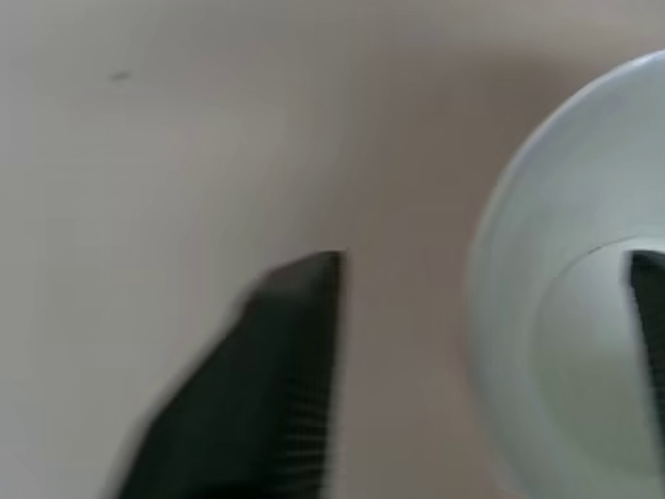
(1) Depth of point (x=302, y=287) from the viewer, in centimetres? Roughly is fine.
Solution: 8 centimeters
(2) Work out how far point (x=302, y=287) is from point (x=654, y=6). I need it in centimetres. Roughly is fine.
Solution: 15 centimeters
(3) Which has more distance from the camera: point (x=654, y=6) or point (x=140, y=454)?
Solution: Point (x=654, y=6)
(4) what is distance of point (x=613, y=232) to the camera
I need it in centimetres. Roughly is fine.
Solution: 15 centimeters
